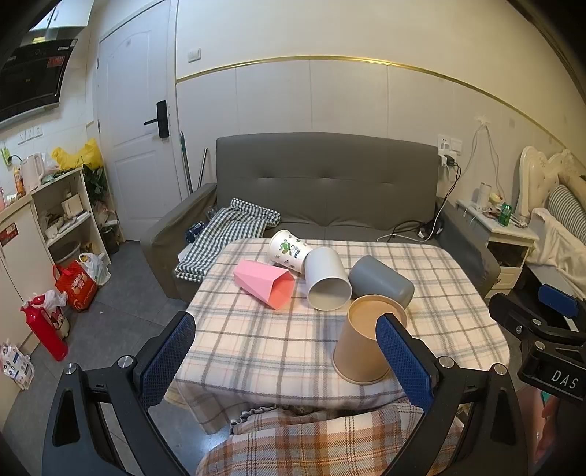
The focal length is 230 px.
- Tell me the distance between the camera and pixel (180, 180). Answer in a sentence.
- Relative to the camera, pixel (180, 180) sits at a depth of 1316 mm.
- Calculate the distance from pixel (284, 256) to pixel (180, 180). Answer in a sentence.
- Going straight from pixel (284, 256) to pixel (180, 180) covers 1215 mm.
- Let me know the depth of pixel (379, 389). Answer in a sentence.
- From the look of it, pixel (379, 389) is 228 mm from the camera.
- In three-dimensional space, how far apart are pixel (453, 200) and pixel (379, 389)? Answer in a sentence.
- From pixel (453, 200) to pixel (379, 389) it is 1292 mm.
